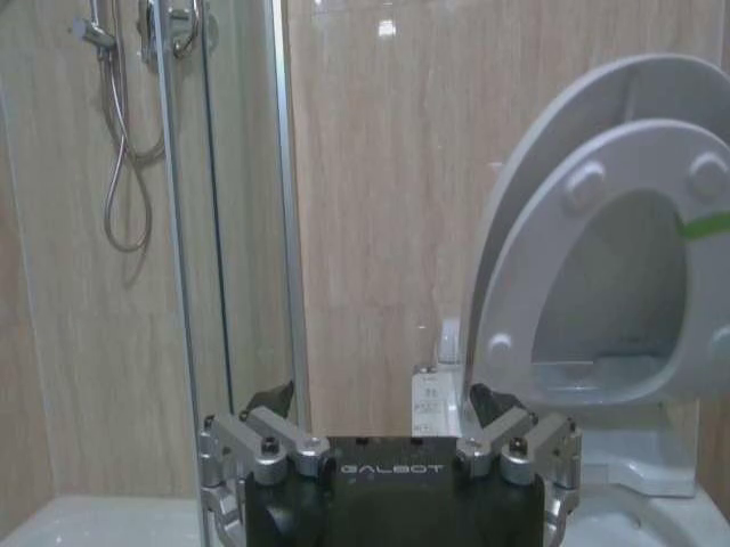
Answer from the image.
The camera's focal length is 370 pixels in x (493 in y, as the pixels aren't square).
i need the depth for the spot at pixel (453, 35) 961 mm
Can you tell how far the spot at pixel (98, 95) is from the camera? 1055 mm
Looking at this photo, what's the depth of the spot at pixel (353, 168)? 1015 mm
